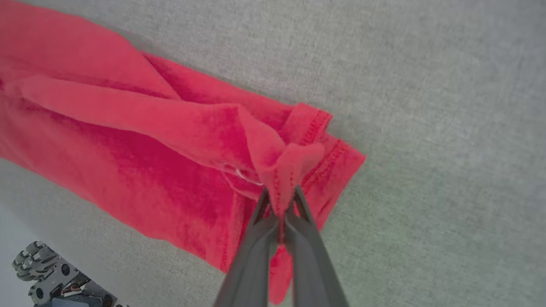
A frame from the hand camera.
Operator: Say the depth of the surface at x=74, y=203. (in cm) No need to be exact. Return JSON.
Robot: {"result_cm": 20}
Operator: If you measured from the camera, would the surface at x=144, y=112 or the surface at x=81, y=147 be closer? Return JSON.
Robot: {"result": "surface at x=144, y=112"}
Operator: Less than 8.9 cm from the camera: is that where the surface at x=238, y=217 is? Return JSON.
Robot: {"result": false}
